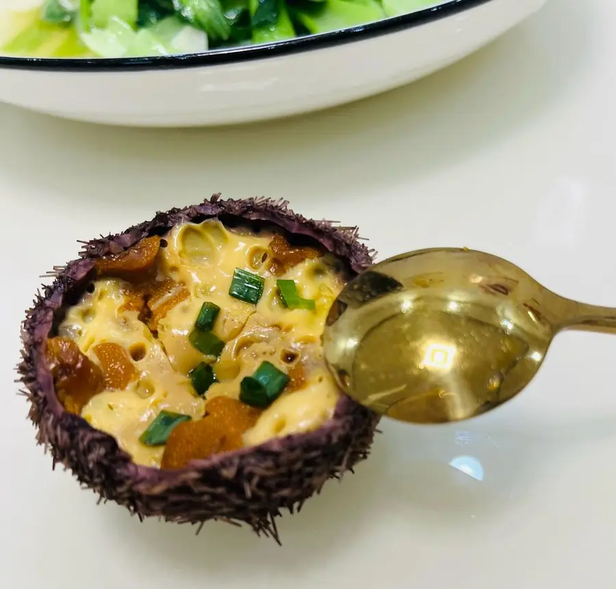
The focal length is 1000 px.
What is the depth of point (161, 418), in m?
0.23
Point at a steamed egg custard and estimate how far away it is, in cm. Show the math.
Pixel: (200, 342)
Edge pixels: (55, 381), (340, 289)
Span in the image = √((340 − 55)² + (381 − 289)²) = 299 px
Actual span ≈ 7.3 cm
Distance from the camera = focal length × actual span ÷ span in the image = 1000 × 7.3 ÷ 299 = 24.4 cm
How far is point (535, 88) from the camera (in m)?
0.35
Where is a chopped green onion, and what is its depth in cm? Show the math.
Pixel: (161, 428)
Edge pixels: (142, 443), (181, 414)
Span in the image = √((181 − 142)² + (443 − 414)²) = 49 px
Actual span ≈ 1.1 cm
Distance from the camera = focal length × actual span ÷ span in the image = 1000 × 1.1 ÷ 49 = 22.4 cm
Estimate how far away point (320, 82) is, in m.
0.30
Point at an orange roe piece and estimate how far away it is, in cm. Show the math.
Pixel: (209, 433)
Edge pixels: (161, 463), (252, 407)
Span in the image = √((252 − 161)² + (463 − 407)²) = 107 px
Actual span ≈ 2.4 cm
Distance from the camera = focal length × actual span ÷ span in the image = 1000 × 2.4 ÷ 107 = 22.4 cm
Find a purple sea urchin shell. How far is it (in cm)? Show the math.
Pixel: (218, 474)
Edge pixels: (35, 304), (322, 482)
Span in the image = √((322 − 35)² + (482 − 304)²) = 338 px
Actual span ≈ 7.4 cm
Distance from the camera = focal length × actual span ÷ span in the image = 1000 × 7.4 ÷ 338 = 21.9 cm
